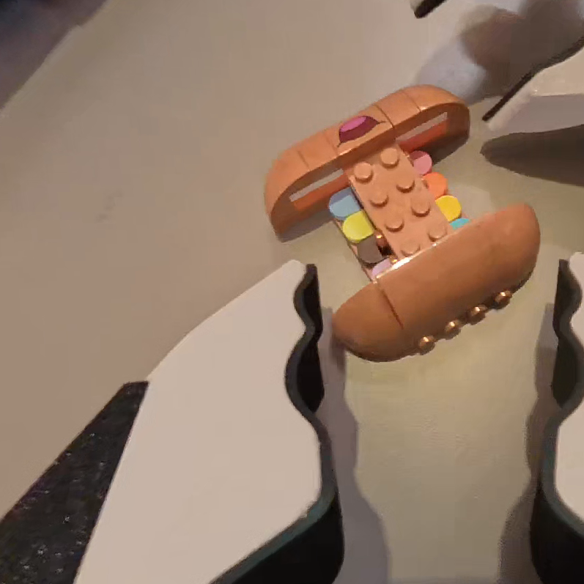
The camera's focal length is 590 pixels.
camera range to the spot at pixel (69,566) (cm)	7.3
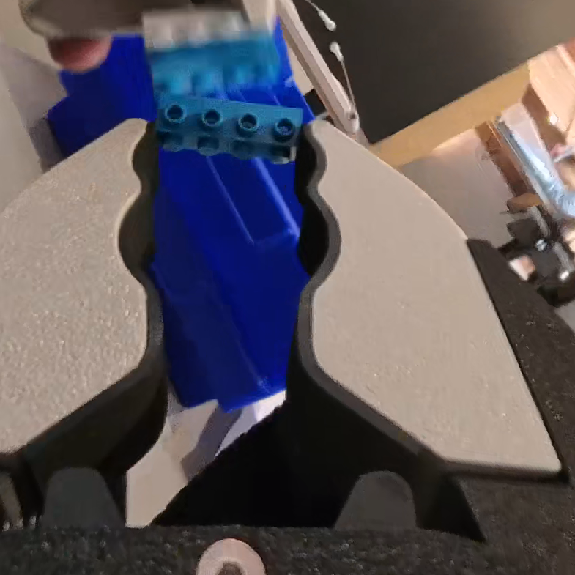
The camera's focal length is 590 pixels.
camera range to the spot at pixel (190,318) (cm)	30.3
